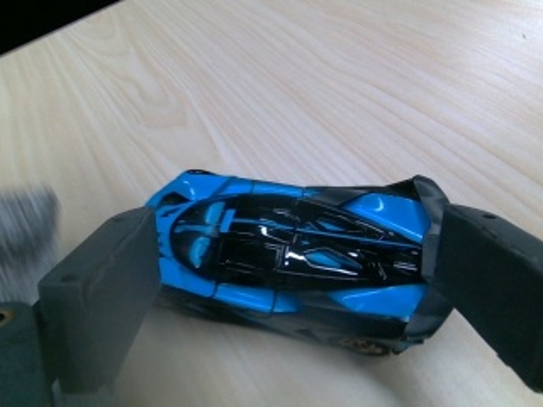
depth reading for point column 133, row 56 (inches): 12.5
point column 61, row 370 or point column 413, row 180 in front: point column 61, row 370
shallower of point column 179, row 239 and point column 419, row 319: point column 419, row 319
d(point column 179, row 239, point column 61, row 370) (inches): 3.9
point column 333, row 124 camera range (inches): 8.9
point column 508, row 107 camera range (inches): 8.3
